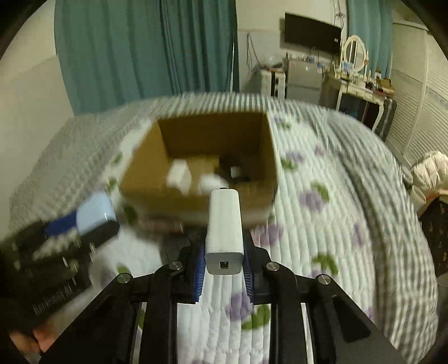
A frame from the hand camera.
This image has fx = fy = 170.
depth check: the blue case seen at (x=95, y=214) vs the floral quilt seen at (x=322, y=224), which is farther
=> The floral quilt.
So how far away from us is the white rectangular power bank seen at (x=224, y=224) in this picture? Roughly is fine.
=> The camera is 106 millimetres from the white rectangular power bank seen at (x=224, y=224).
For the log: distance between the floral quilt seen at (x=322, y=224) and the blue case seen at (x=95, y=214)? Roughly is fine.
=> roughly 301 millimetres
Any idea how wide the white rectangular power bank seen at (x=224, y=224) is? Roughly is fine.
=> It's about 21 millimetres across.
